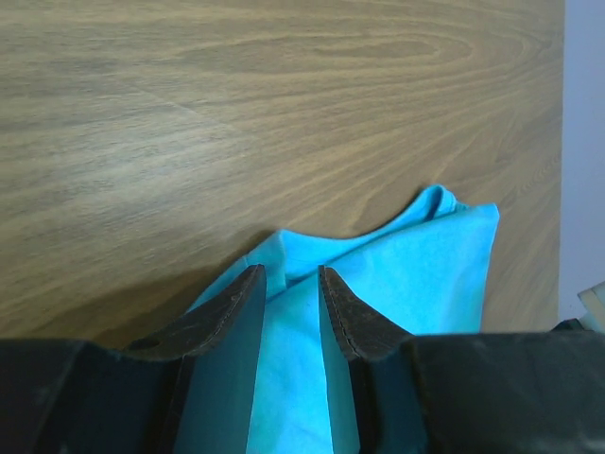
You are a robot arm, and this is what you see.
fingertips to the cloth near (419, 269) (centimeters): 11.4
